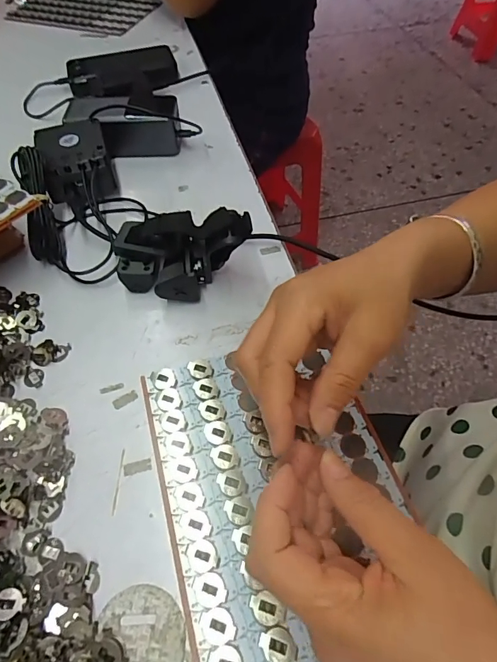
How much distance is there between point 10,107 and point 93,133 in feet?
0.80

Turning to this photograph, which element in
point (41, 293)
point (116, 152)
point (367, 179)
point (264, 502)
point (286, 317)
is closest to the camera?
point (264, 502)

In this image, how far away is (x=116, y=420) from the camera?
0.32 m

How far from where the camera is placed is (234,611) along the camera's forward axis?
10.13 inches

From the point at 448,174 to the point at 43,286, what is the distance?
1637 mm

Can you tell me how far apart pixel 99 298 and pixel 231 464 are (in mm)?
194

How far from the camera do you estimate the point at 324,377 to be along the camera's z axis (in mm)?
238

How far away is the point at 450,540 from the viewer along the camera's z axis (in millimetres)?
318

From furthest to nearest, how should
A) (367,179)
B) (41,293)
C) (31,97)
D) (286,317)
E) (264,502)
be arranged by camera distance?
(367,179) → (31,97) → (41,293) → (286,317) → (264,502)

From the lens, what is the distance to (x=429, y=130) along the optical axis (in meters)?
1.79

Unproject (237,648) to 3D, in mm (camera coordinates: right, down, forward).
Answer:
(-7, 178, 248)

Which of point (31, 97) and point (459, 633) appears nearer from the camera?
point (459, 633)

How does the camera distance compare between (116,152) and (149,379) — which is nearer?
(149,379)

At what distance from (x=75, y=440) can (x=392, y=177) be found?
1.63 meters

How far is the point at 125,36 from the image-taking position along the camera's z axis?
0.69m

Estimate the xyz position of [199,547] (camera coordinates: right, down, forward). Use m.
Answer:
(-0.032, 0.135, 0.272)

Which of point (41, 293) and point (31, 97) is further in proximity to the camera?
point (31, 97)

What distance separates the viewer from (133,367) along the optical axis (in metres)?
0.35

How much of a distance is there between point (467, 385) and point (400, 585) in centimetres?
110.6

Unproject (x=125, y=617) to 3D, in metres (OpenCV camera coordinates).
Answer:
(-0.074, 0.169, 0.257)

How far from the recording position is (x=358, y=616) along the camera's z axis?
0.584 feet

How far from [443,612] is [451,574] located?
0.01 meters

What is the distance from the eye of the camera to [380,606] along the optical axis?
0.588 feet
